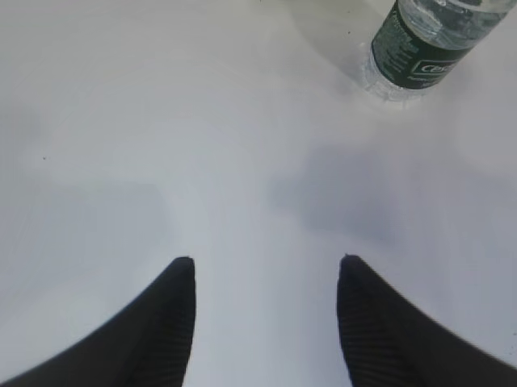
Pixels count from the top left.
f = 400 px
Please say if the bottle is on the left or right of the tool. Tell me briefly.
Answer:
Right!
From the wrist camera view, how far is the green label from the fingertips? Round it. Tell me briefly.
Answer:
Close to 21 cm.
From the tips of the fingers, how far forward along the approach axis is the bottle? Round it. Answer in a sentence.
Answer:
That'd be 16 cm.
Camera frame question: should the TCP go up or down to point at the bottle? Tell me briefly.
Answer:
Direction: up.
